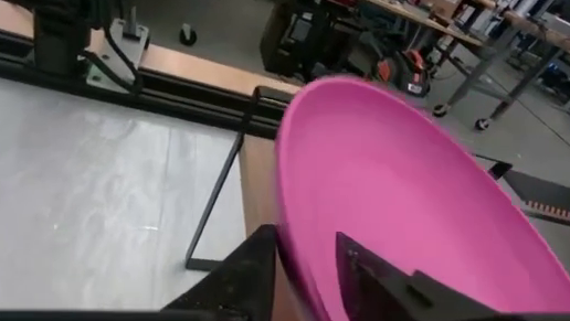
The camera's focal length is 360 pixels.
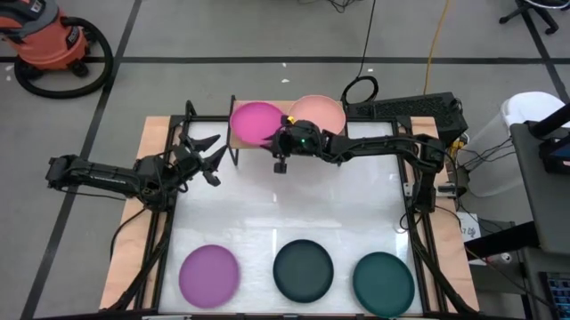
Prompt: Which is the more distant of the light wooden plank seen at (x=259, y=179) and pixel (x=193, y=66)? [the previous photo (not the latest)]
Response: pixel (x=193, y=66)

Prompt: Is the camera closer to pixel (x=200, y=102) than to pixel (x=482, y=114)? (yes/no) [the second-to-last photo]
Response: yes

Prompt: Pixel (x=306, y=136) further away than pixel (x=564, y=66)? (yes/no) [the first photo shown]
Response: no

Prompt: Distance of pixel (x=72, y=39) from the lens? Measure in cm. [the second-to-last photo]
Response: 36.5 cm

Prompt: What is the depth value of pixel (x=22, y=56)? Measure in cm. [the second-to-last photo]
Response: 38.7 cm

